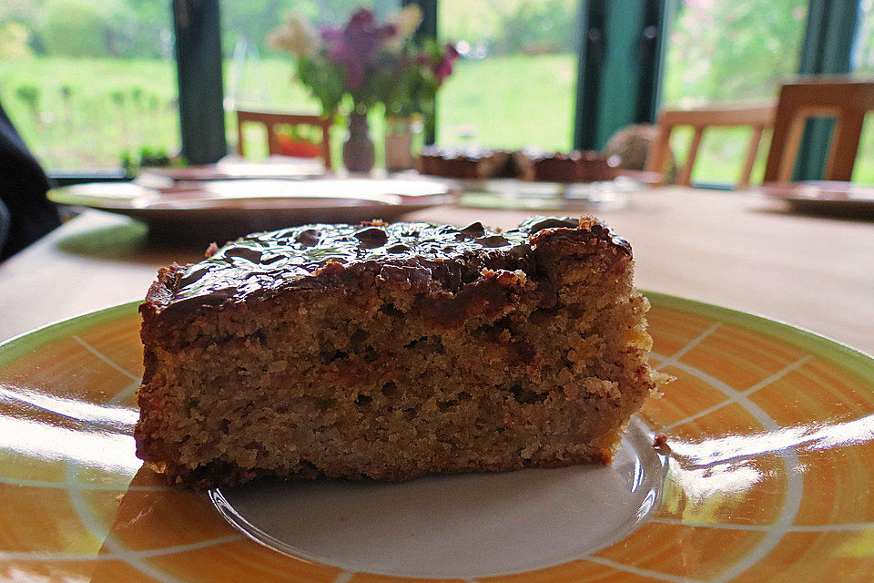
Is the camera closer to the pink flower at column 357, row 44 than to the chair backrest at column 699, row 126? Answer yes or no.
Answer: Yes
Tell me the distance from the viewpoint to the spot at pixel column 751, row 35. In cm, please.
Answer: 220
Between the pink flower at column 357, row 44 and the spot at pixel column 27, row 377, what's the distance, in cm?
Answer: 98
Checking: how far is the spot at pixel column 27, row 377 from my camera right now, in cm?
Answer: 65
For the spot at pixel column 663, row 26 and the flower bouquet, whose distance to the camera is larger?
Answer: spot at pixel column 663, row 26
